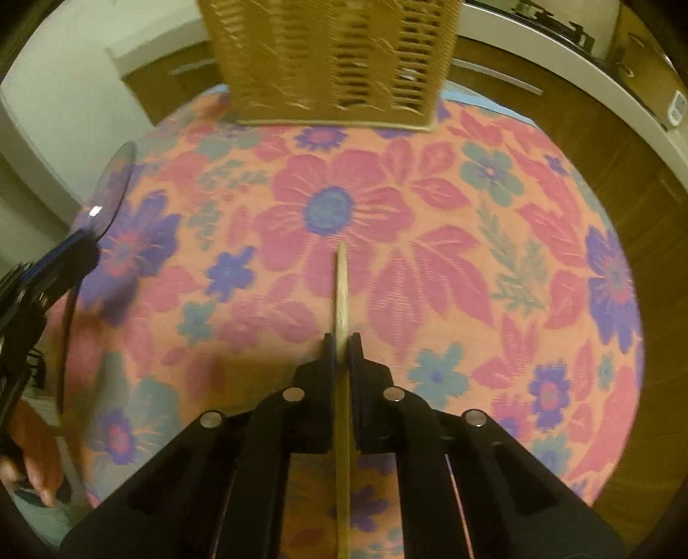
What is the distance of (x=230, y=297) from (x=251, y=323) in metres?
0.022

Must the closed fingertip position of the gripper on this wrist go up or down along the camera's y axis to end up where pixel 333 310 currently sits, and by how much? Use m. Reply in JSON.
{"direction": "up", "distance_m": 0.020}

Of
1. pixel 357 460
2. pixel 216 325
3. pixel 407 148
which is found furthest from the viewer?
pixel 407 148

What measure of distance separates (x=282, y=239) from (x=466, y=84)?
0.358 m

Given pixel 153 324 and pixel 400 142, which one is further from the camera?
pixel 400 142

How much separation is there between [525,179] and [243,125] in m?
0.259

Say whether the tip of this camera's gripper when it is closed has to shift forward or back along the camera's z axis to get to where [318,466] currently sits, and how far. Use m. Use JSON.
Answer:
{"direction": "back", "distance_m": 0.018}

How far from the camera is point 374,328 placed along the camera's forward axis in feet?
0.450

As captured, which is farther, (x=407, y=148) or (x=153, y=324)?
(x=407, y=148)

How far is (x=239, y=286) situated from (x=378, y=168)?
0.124 metres

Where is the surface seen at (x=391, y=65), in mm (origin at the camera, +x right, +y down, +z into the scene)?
(35, -153, 140)

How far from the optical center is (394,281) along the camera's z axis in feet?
0.480

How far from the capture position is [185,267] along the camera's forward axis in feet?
0.507

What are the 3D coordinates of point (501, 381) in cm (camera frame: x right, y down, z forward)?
(9.0, 5.7, 12.2)

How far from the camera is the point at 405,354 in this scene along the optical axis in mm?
131

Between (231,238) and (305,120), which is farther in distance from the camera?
(305,120)

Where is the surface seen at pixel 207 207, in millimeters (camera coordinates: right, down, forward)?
(-100, -53, 171)

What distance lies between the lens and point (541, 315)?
0.134 metres

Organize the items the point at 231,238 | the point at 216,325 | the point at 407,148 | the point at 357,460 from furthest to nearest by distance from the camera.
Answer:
the point at 407,148
the point at 231,238
the point at 216,325
the point at 357,460

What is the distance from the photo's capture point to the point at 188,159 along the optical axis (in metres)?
0.194

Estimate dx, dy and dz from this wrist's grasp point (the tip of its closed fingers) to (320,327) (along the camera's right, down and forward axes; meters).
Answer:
(-0.013, -0.011, 0.009)

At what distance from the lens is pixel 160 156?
0.202 m

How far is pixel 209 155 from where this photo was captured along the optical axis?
0.193m

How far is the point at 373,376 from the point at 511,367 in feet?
0.306

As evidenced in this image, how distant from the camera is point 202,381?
128 millimetres

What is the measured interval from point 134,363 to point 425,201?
227mm

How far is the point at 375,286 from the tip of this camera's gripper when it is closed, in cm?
4.0
